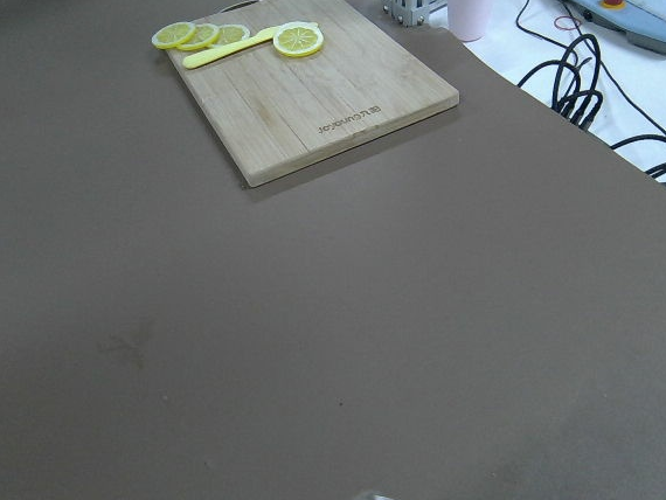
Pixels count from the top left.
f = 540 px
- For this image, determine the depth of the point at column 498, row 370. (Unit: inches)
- 14.7 in
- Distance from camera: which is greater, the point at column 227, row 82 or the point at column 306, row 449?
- The point at column 227, row 82
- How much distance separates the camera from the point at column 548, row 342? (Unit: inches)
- 15.1 in
